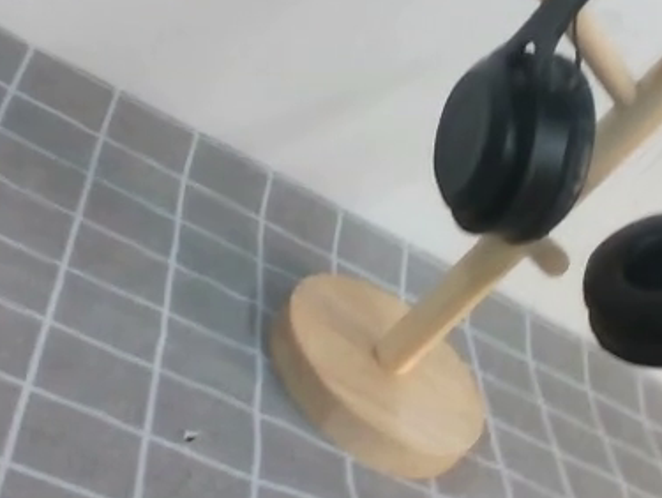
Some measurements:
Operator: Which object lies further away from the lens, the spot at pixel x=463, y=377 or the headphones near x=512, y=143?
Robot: spot at pixel x=463, y=377
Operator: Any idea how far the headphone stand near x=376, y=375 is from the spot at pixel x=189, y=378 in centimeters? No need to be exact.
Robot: 10
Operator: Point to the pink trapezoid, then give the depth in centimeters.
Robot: Not found.
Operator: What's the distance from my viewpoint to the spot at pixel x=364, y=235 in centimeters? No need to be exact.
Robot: 69
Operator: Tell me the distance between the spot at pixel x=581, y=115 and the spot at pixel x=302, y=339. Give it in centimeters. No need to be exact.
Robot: 19
